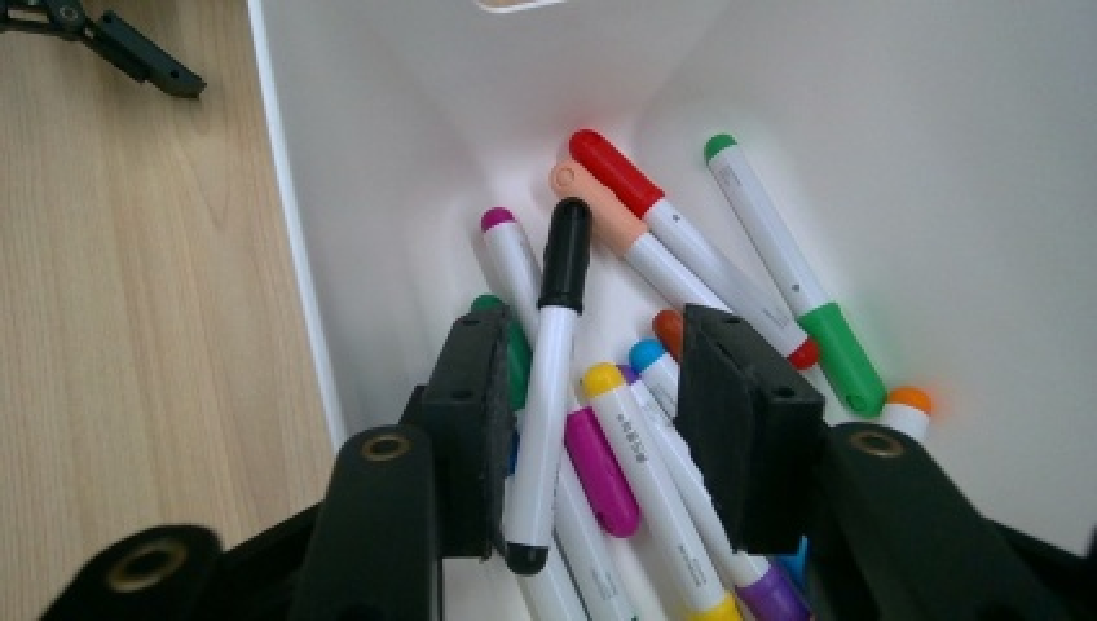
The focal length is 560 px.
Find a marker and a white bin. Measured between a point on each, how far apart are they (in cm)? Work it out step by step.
Marker: at (852, 373), depth: about 21.6 cm
White bin: at (904, 109), depth: about 18.2 cm
Offset across the image: about 9.0 cm
Depth offset = 21.6 - 18.2 = 3.4 cm
Distance = sqrt(offset across the image^2 + depth offset^2) = sqrt(9.0^2 + 3.4^2) = 9.6 cm
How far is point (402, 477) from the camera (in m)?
0.063
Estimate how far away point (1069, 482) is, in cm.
17.1
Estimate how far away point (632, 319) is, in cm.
23.2
